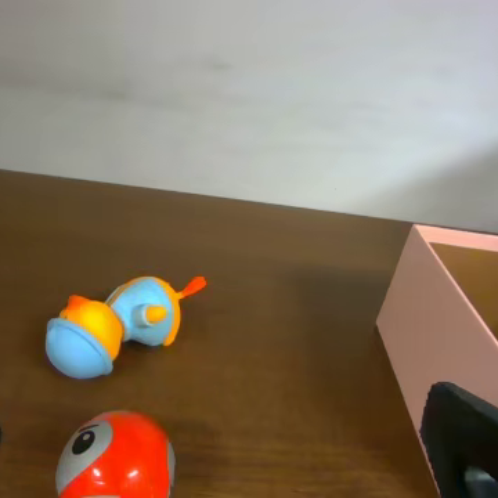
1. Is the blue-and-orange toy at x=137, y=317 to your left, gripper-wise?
yes
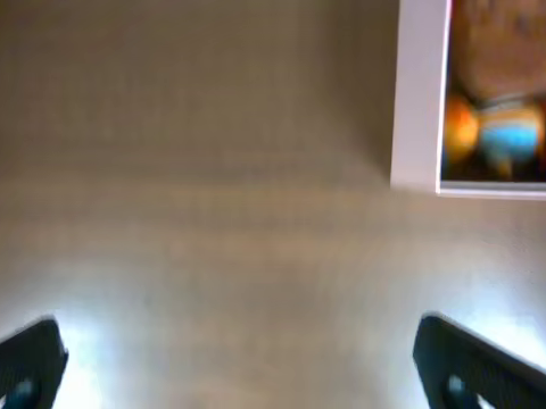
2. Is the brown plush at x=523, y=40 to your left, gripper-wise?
no
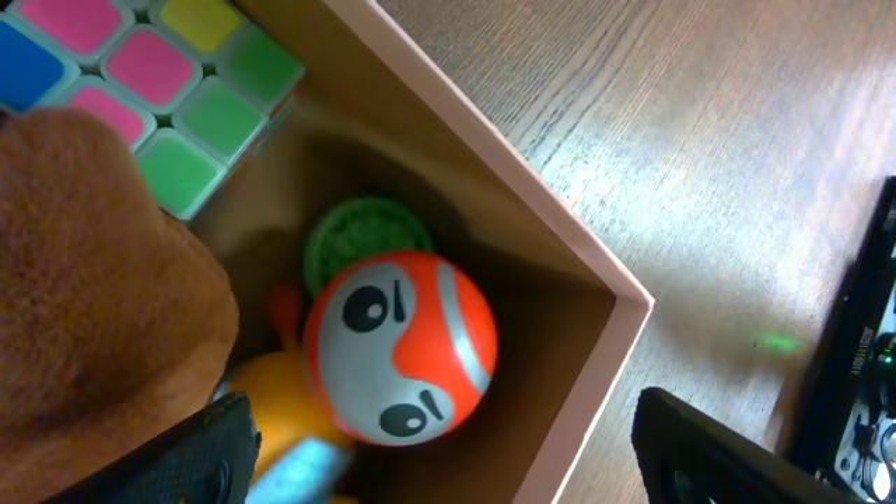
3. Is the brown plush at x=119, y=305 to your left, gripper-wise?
yes
